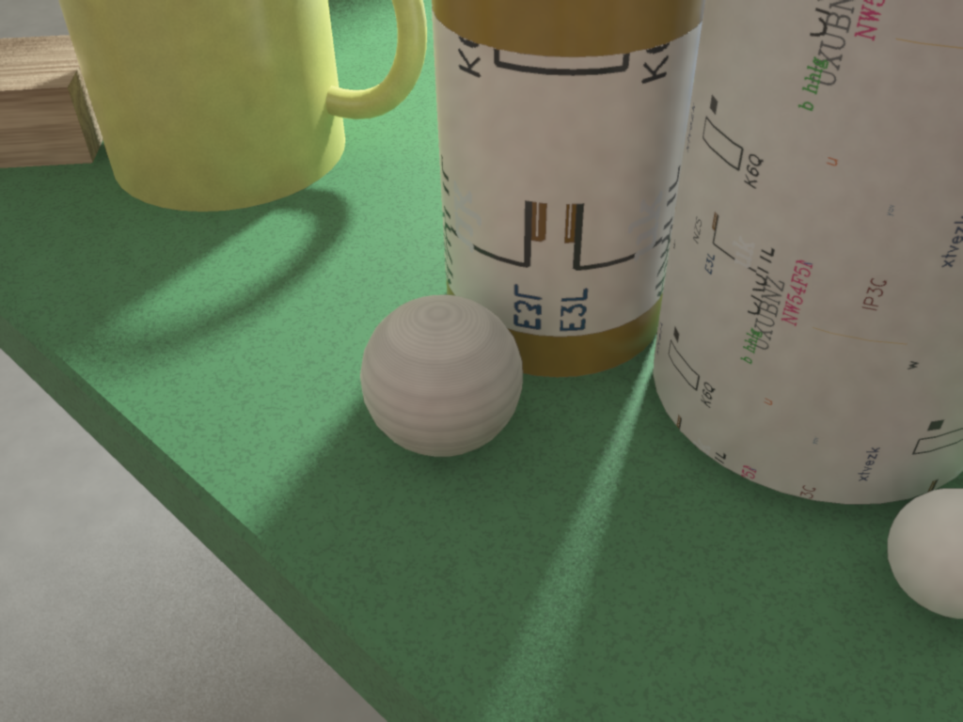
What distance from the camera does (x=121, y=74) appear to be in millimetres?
293

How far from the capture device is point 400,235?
31.0 cm

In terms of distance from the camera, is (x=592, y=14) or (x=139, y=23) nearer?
(x=592, y=14)

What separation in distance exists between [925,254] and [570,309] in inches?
3.66

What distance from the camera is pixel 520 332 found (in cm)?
24.8

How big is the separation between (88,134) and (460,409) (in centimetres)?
22.0

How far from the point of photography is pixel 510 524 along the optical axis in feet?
0.717

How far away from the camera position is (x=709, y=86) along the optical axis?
18.3 centimetres

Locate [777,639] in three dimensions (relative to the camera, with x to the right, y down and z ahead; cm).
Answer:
(6.2, 5.9, 19.5)

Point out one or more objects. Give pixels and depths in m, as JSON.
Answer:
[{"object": "ball", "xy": [441, 375], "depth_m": 0.208}]

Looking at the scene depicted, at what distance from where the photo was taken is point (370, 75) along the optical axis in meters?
0.402

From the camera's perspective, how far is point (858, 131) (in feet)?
0.518

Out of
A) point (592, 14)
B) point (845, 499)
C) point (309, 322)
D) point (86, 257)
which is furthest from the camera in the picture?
point (86, 257)

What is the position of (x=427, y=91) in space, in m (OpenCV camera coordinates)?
(-0.023, -0.113, 0.389)

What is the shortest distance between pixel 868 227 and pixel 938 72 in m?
0.030

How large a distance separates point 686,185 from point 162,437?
0.146 m

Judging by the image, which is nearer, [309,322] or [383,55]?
[309,322]

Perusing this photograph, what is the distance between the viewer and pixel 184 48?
0.284 m
